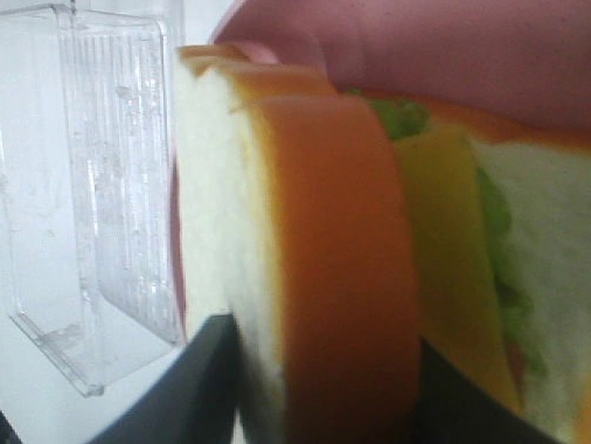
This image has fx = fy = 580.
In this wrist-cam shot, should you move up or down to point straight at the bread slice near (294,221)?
As shown by the wrist cam, the gripper reaches the bread slice near (294,221) in aim by moving up.
